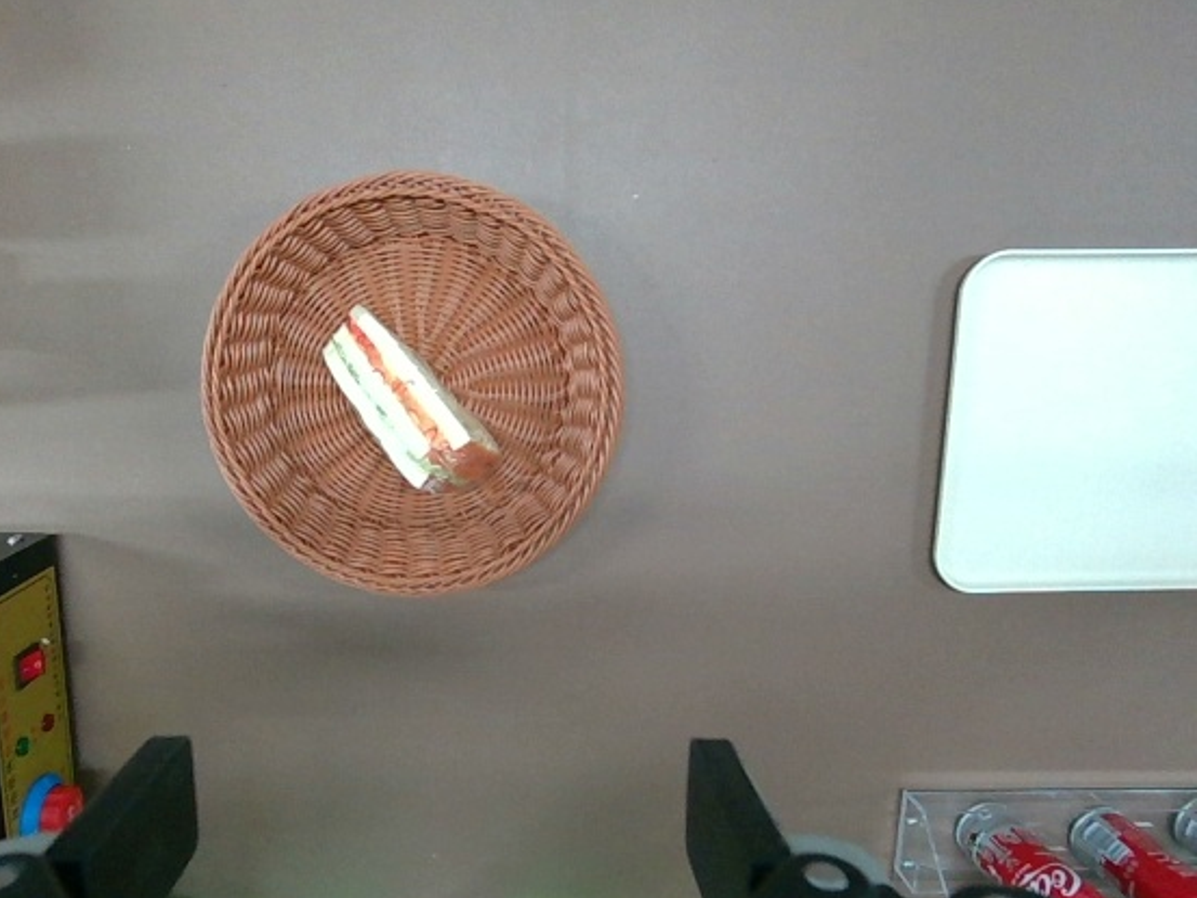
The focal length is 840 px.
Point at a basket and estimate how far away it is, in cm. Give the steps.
Position in the image: (278, 520)
Edge pixels: (263, 234), (563, 534)
Apparent span = √((563 − 263)² + (534 − 234)²) = 424 px
Real span ≈ 29.1 cm
Distance = focal length × real span ÷ apparent span = 840 × 29.1 ÷ 424 = 57.7 cm
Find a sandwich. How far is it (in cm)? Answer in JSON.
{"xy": [412, 403], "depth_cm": 53.7}
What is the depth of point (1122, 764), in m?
0.711
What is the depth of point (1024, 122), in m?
0.604
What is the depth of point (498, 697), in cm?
68.9
